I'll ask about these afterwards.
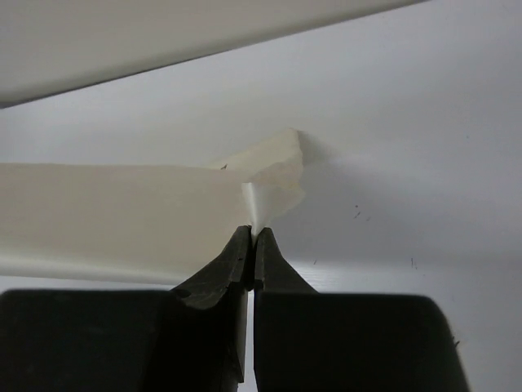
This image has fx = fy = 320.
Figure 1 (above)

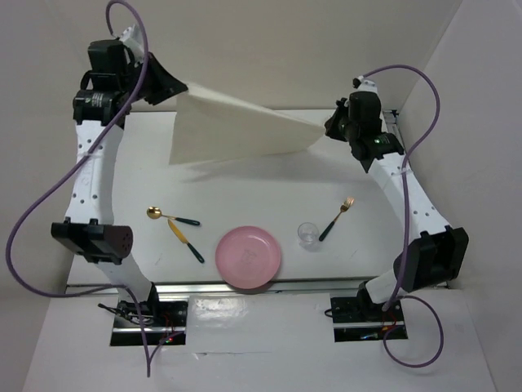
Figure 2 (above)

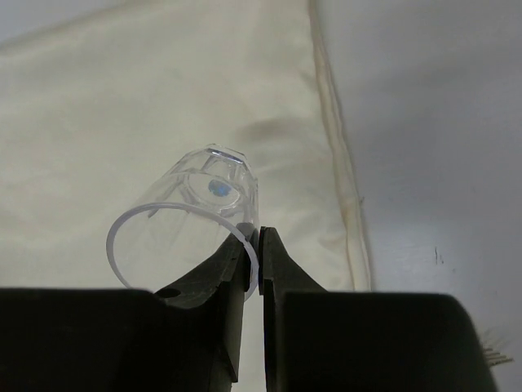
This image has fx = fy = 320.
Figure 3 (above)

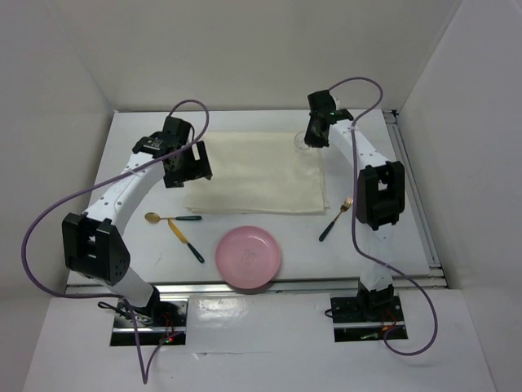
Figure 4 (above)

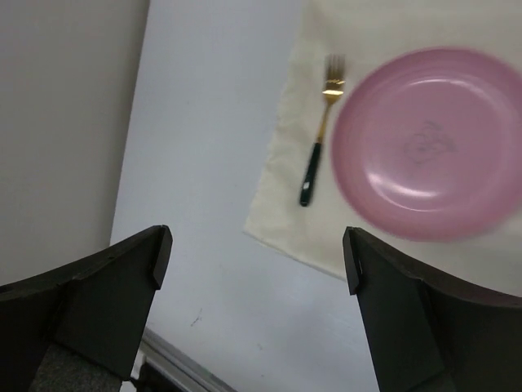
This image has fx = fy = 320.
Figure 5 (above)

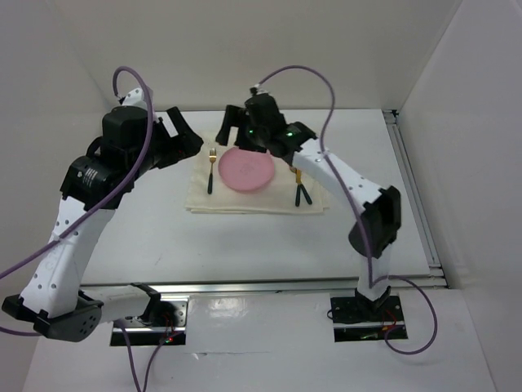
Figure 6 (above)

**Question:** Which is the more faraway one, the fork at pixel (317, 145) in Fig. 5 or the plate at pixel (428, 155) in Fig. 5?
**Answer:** fork

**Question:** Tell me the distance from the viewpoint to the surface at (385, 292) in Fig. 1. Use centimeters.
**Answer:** 37.7

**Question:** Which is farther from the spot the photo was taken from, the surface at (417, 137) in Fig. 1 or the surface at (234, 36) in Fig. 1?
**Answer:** surface at (234, 36) in Fig. 1

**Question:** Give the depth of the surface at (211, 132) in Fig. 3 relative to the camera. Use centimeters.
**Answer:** 24.4

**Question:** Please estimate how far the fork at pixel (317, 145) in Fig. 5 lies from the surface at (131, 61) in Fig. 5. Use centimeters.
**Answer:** 43.7

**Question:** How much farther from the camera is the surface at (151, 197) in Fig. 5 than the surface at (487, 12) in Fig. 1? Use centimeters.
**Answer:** 17.9

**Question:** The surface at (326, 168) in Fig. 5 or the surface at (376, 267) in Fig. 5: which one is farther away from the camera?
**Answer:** surface at (326, 168) in Fig. 5

